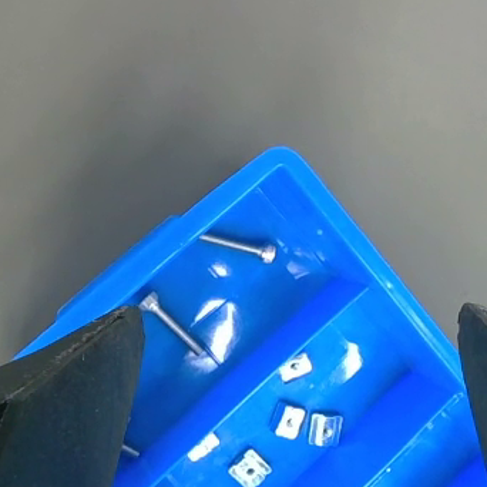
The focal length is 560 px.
Keeping the gripper fixed, to line up with it the screws at [241, 247] would have to be pushed in this view to the right.
The answer for where the nuts at [288, 420] is vertically in the image relative to the screws at [241, 247] is down.
